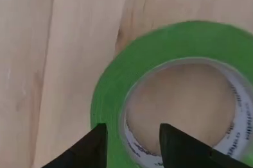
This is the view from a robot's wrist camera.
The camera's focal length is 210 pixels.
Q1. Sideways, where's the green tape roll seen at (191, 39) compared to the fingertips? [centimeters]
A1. 3.2 cm to the right.

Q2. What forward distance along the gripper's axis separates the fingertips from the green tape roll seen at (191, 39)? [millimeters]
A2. About 23 mm.

